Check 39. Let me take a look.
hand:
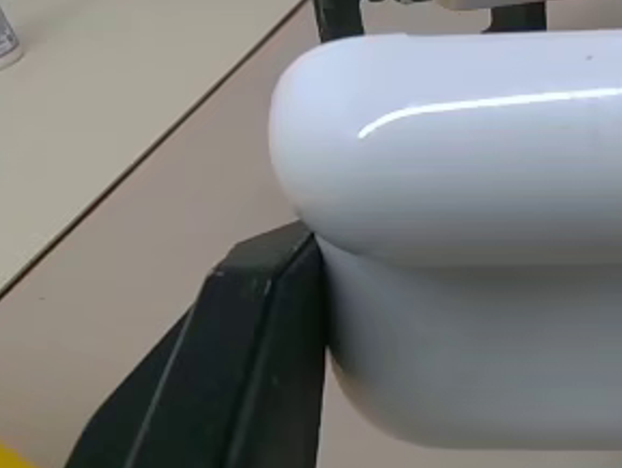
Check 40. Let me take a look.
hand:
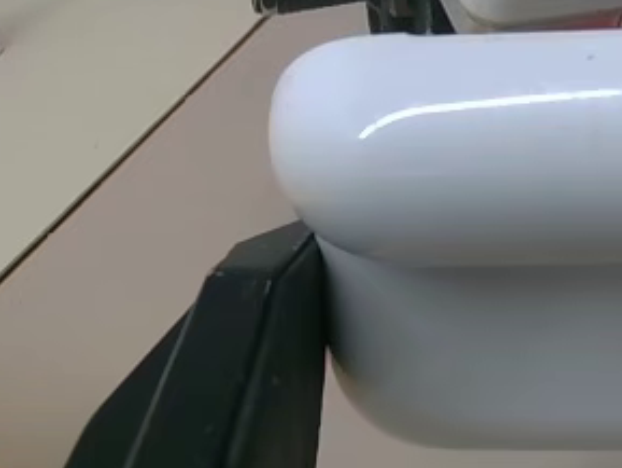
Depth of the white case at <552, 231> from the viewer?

76 mm

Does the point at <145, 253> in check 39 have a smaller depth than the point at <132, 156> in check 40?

Yes

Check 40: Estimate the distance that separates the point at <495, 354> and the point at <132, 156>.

324 mm

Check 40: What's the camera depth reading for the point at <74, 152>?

414 mm

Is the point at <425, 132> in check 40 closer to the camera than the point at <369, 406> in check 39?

Yes

